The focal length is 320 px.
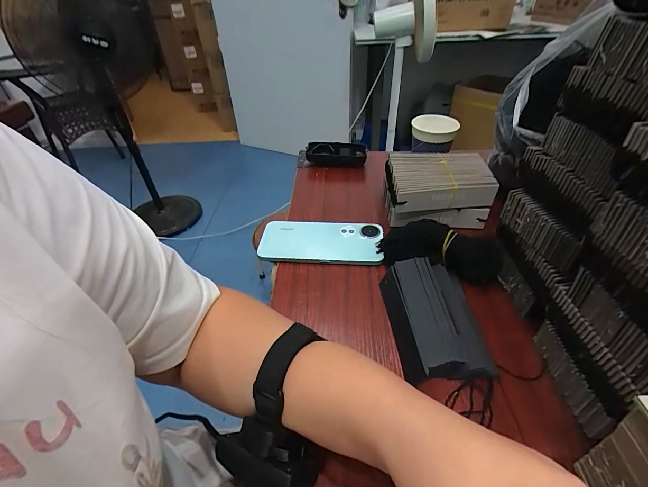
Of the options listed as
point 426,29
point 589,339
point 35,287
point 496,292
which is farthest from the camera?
point 426,29

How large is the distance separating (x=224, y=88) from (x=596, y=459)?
2895 mm

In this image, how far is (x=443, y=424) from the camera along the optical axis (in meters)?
0.156

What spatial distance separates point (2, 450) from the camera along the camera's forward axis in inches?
4.78

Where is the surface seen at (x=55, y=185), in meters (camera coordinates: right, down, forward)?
(-0.152, -0.033, 0.182)

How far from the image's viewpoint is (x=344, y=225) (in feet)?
1.471

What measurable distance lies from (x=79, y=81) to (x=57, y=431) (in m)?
1.487

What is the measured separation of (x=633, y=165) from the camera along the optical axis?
7.63 inches

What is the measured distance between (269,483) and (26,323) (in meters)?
0.164

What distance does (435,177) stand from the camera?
42.6 centimetres

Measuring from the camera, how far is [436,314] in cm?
31.2

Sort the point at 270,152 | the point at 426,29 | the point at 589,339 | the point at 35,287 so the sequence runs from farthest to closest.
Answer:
the point at 270,152 → the point at 426,29 → the point at 589,339 → the point at 35,287

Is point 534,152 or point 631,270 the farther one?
point 534,152

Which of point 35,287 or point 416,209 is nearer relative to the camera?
point 35,287

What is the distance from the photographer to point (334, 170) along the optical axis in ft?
1.890

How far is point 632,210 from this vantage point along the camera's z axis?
0.640 feet

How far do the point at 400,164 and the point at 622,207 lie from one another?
0.278 meters

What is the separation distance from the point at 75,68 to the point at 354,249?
1.337 meters

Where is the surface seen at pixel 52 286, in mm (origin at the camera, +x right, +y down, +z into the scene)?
(-130, 21, 154)

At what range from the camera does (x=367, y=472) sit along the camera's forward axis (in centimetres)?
23.6

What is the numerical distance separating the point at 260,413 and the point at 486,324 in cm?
23.8

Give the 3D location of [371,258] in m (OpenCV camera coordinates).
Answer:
(0.059, 0.019, 0.399)

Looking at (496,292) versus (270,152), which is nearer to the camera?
(496,292)
